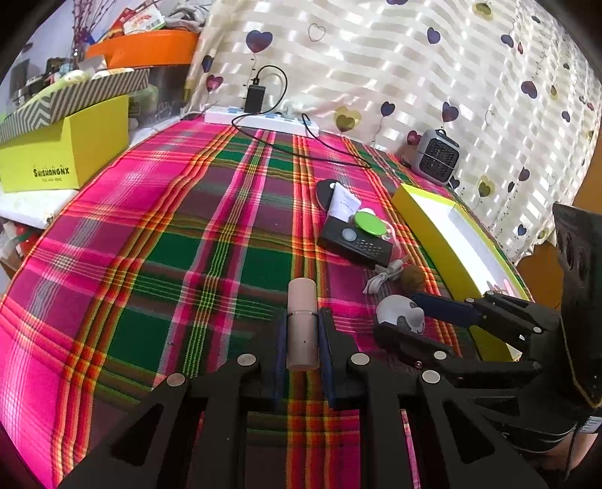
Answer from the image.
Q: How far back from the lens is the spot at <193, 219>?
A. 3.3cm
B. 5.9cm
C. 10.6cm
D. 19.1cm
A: D
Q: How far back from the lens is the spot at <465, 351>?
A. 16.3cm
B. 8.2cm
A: A
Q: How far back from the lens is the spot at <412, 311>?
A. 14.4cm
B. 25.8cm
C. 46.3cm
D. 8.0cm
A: A
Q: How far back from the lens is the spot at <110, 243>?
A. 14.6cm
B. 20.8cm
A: A
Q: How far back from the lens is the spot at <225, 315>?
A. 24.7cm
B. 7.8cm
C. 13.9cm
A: C
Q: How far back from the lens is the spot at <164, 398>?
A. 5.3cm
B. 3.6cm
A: A
